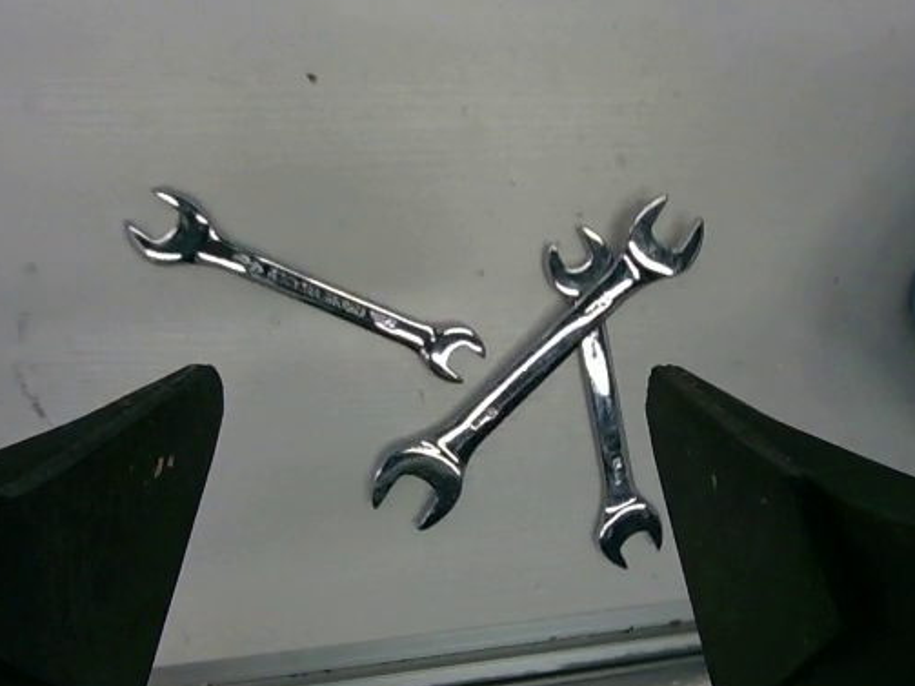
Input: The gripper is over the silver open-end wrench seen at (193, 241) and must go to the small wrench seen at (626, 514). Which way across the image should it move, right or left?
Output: right
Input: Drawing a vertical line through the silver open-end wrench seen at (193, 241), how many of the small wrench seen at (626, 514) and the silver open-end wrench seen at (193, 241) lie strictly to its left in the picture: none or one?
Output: none
